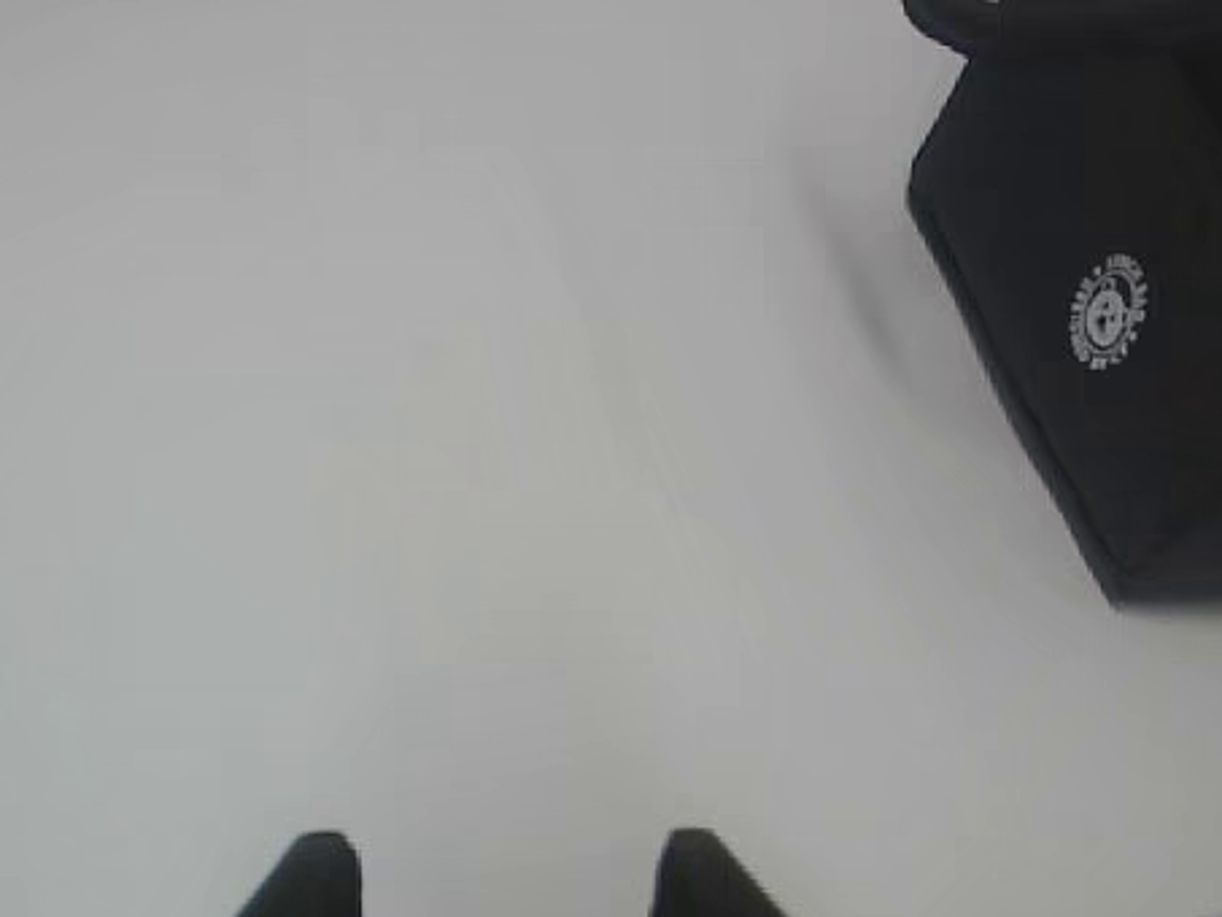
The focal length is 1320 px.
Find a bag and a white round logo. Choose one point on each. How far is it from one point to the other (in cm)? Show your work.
Bag: at (1131, 168), depth ≈ 37.7 cm
White round logo: at (1112, 303), depth ≈ 39.6 cm
Gap across the image ≈ 3.4 cm
Depth gap = 39.6 − 37.7 = 1.9 cm
Distance = √(gap across the image² + depth gap²) = √(3.4² + 1.9²) = 3.9 cm
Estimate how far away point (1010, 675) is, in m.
0.422
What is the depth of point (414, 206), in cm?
56.6
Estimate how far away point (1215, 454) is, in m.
0.375
